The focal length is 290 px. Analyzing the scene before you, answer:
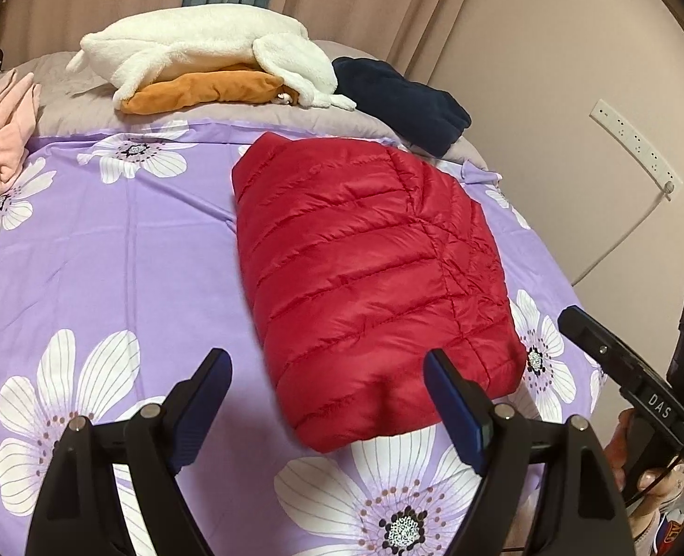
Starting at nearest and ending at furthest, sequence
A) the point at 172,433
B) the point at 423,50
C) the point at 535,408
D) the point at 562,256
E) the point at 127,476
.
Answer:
the point at 172,433 → the point at 127,476 → the point at 535,408 → the point at 562,256 → the point at 423,50

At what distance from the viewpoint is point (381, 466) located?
21.4 cm

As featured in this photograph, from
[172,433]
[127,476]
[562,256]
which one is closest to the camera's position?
[172,433]

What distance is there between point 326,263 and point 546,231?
3.572 ft

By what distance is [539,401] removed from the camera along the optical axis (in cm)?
30.5

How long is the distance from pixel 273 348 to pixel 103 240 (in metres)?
0.27

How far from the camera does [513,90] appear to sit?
0.88m

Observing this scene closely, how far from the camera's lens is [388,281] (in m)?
0.19

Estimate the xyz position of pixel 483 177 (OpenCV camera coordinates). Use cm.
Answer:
(36.6, -25.9, 64.6)

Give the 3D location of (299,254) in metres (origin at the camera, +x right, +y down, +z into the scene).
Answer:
(-0.031, -0.017, 0.207)

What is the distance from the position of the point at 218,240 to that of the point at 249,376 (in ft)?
0.55

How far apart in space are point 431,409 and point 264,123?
0.50m

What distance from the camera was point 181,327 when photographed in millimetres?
240

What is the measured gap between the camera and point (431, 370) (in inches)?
4.17

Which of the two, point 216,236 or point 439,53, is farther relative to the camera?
point 439,53

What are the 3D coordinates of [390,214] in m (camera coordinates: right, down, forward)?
(0.038, -0.049, 0.217)

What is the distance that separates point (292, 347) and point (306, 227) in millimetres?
89

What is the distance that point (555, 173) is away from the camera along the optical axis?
0.81 meters

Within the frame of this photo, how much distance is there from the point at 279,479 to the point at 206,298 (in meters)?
0.18

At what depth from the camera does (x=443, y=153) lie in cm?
58.1

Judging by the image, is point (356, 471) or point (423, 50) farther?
point (423, 50)

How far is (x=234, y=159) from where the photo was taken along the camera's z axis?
0.42 m

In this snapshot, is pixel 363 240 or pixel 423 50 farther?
pixel 423 50
